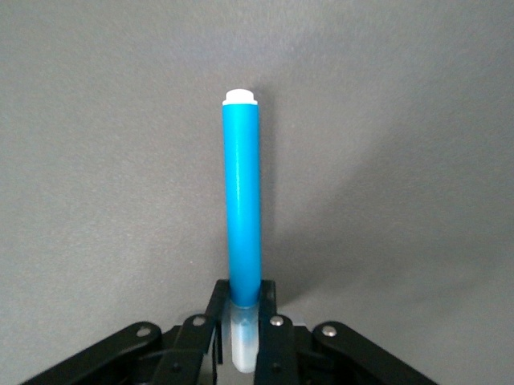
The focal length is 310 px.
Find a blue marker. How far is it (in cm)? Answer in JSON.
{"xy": [239, 106], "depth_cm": 12.8}
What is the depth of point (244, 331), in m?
0.150
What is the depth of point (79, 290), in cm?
17.0
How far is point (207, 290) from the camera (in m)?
0.168
